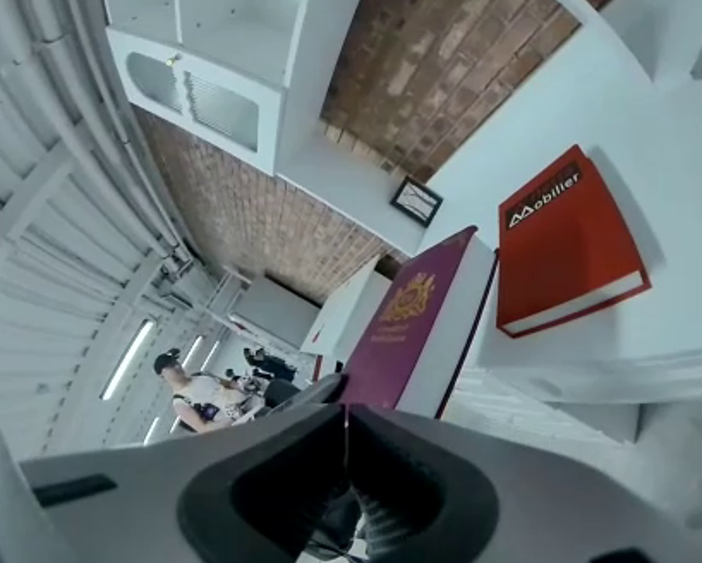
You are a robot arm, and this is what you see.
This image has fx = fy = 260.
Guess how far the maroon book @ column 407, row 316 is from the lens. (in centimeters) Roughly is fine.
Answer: 26 cm
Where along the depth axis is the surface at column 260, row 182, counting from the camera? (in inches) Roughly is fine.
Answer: 54 in
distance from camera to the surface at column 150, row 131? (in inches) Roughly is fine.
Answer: 53 in
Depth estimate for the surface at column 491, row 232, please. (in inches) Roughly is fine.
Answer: 18 in
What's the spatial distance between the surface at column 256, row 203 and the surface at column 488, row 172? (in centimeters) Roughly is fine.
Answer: 140 cm
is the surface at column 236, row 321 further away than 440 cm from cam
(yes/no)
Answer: No
